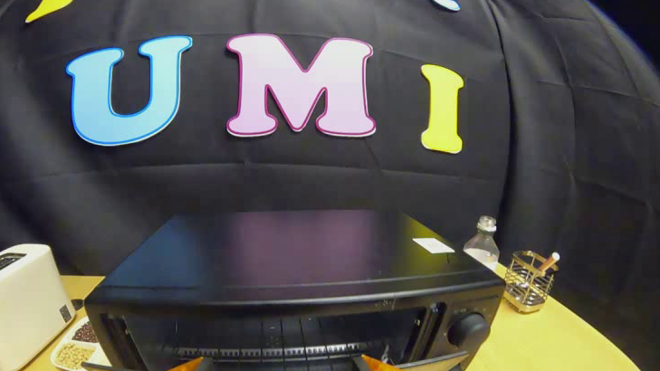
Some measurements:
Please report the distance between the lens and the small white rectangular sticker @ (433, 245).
0.278 metres, roughly.

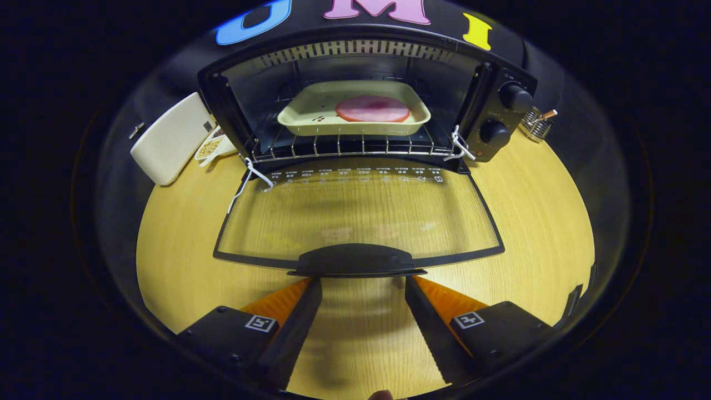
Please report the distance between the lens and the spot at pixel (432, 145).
0.181 metres, roughly.

